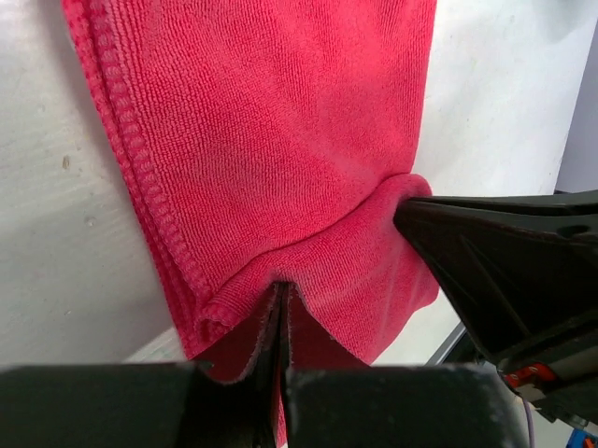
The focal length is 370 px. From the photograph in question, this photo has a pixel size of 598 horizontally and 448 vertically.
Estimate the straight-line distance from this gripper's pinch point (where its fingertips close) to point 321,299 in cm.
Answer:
1.7

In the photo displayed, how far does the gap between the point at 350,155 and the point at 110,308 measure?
0.116 metres

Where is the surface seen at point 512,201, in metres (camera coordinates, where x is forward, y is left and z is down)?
(0.159, -0.091, -0.011)

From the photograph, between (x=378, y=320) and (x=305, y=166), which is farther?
(x=378, y=320)

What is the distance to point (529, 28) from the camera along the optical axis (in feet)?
0.947

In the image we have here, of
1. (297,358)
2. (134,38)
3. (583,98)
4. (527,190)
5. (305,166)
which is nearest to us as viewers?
(297,358)

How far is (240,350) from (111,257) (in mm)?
64

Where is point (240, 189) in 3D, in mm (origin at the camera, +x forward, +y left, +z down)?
(133, 24, -14)

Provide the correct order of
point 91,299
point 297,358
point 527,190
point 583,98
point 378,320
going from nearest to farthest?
point 297,358
point 91,299
point 378,320
point 527,190
point 583,98

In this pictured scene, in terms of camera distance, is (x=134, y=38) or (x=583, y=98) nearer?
(x=134, y=38)

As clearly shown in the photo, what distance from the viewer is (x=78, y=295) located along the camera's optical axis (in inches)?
4.51

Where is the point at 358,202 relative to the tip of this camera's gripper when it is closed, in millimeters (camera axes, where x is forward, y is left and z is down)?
(26, -34, -36)

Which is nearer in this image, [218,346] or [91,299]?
[218,346]

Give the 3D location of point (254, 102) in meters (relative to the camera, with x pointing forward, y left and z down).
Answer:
(0.126, 0.017, -0.043)

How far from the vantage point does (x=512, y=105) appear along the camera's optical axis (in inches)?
12.36

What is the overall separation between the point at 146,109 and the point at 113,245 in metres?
0.045

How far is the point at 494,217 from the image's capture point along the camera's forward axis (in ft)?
0.488

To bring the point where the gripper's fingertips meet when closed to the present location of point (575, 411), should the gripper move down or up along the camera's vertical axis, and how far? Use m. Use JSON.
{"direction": "down", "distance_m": 0.043}

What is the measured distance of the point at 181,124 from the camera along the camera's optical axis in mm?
112

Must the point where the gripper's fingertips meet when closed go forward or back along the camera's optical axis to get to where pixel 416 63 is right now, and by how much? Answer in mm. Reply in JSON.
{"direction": "forward", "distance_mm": 25}

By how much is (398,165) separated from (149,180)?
4.98 inches

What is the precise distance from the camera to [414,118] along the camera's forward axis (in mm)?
186

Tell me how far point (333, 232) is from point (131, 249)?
8.1cm

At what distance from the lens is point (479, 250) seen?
0.155m

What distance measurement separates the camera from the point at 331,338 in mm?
89

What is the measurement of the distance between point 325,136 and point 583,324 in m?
0.118

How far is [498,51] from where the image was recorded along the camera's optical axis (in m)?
0.263
